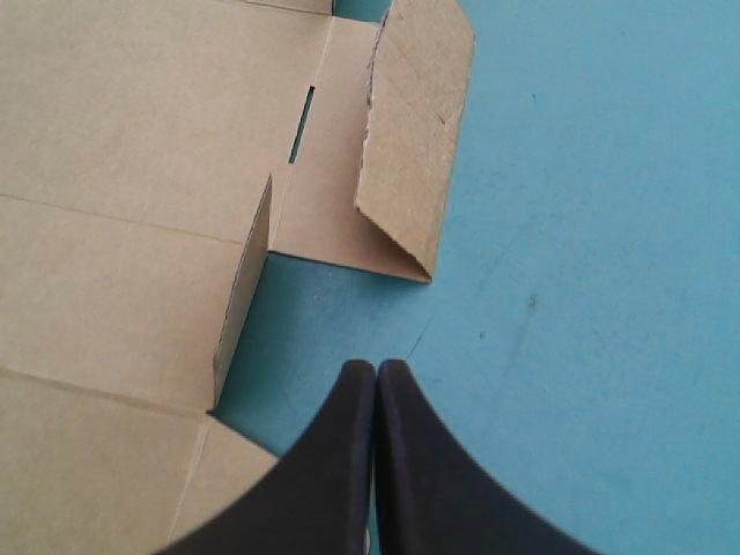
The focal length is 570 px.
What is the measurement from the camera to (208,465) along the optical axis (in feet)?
1.033

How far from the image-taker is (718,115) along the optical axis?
1.278 feet

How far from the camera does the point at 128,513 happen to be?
12.08 inches

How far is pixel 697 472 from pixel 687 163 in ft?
0.628

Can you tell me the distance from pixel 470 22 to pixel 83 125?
0.898 feet

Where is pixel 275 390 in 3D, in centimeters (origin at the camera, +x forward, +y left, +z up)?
(32.8, 5.3, -8.0)

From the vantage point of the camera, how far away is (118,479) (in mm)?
312

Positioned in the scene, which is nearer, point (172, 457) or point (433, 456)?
point (433, 456)

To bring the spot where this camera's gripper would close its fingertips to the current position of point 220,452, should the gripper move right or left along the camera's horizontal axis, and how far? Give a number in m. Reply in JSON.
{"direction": "left", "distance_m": 0.083}

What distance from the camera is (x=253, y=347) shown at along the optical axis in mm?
337

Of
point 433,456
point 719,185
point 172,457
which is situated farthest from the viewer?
point 719,185

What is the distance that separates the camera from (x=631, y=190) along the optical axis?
0.372 m

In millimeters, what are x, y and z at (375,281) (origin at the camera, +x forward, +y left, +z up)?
(350, -4, -19)

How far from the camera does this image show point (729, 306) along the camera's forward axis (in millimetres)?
346

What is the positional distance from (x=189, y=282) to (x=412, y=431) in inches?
11.20

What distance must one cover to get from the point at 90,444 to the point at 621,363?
30.3cm

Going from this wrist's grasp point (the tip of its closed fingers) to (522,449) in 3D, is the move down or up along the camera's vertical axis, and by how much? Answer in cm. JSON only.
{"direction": "down", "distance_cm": 7.8}

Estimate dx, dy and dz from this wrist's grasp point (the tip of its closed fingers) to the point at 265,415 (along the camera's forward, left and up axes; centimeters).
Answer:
(20.1, 6.0, -6.1)

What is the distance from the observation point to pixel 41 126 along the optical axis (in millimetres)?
384

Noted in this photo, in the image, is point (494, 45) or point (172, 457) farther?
point (494, 45)

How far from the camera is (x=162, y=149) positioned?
378 mm

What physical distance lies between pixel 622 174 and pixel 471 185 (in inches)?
3.91

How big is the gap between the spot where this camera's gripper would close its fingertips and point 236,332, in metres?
0.223

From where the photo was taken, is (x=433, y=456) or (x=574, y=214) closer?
(x=433, y=456)

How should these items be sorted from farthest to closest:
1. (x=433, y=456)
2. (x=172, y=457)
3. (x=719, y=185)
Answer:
(x=719, y=185) → (x=172, y=457) → (x=433, y=456)

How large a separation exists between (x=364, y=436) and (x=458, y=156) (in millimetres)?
310

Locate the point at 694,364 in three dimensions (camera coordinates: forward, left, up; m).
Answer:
(0.334, -0.189, -0.066)
